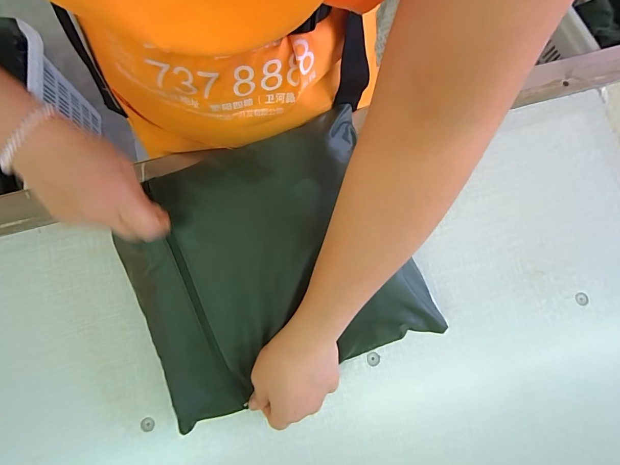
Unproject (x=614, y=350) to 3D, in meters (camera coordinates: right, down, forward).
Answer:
(0.328, 0.127, 0.368)

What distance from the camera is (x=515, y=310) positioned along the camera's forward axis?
381 millimetres

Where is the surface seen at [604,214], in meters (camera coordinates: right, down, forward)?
(0.340, -0.020, 0.393)

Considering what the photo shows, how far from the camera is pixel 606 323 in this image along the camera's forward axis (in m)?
0.369

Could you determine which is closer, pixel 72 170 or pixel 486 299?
pixel 72 170

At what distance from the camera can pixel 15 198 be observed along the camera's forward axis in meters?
0.387

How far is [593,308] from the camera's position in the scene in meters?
0.373

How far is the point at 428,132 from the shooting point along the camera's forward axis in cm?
19.5

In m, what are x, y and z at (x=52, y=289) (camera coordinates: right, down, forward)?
(-0.287, 0.064, 0.380)

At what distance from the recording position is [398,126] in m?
0.205

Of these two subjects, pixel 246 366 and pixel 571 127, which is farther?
pixel 571 127

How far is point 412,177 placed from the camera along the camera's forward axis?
0.210 meters

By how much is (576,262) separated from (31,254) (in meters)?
0.612

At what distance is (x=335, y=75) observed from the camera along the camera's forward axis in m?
0.345

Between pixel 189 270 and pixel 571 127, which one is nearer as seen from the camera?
pixel 189 270

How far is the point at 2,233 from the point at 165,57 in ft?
0.959

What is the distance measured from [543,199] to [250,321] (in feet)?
1.167

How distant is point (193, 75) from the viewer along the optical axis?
286mm

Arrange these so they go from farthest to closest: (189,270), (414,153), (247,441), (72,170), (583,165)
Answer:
(583,165), (247,441), (189,270), (72,170), (414,153)

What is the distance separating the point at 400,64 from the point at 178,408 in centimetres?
34.3

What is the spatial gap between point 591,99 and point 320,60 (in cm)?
35.5

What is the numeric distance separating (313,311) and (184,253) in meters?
0.136

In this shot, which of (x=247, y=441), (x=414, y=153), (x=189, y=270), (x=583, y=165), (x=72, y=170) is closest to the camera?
(x=414, y=153)
